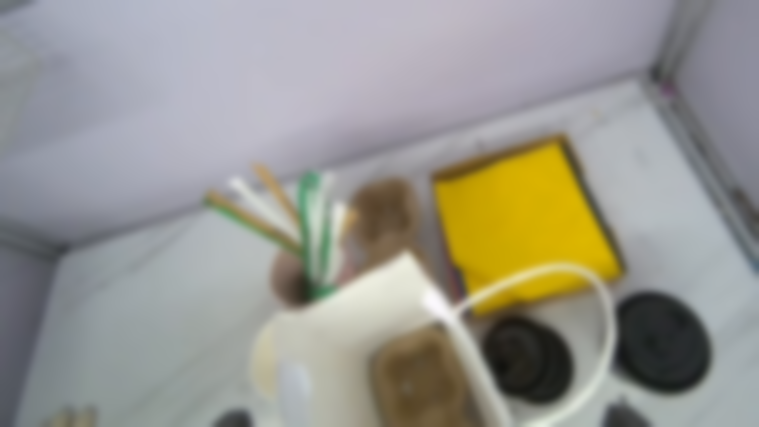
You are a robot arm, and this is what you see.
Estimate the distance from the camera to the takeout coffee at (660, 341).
34.5 cm.
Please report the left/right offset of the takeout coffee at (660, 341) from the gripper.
Right by 22.5 cm.
